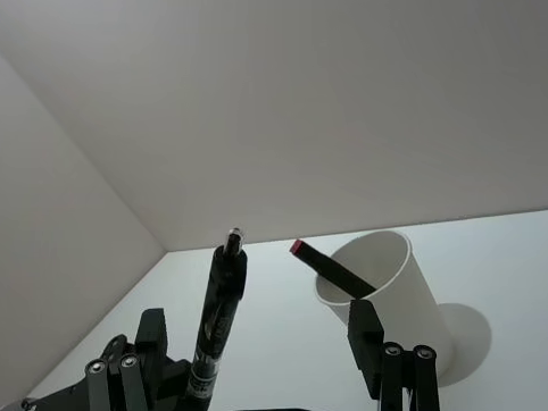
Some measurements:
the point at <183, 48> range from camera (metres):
0.59
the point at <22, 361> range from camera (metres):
0.84
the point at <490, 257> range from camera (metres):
0.47
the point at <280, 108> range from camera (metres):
0.58
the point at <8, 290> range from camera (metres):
0.83
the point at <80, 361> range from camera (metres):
0.84
